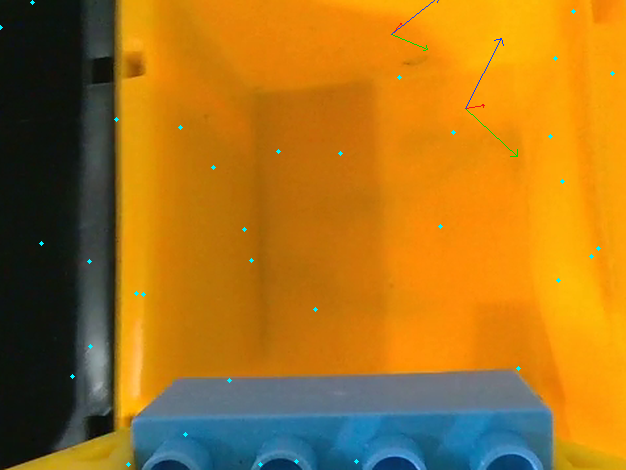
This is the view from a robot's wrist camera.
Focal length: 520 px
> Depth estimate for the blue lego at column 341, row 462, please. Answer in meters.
0.074 m
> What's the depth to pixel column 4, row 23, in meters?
0.160 m
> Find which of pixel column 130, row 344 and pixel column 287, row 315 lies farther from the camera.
Pixel column 287, row 315
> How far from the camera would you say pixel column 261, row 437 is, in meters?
0.076 m
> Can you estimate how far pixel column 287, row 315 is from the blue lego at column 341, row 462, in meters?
0.118 m
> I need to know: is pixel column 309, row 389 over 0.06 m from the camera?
Yes
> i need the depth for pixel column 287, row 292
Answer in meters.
0.193 m
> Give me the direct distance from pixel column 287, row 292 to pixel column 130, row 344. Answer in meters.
0.079 m
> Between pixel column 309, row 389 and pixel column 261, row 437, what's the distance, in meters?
0.013 m
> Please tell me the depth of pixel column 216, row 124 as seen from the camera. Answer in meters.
0.165 m
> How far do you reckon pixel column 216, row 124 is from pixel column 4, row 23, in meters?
0.067 m
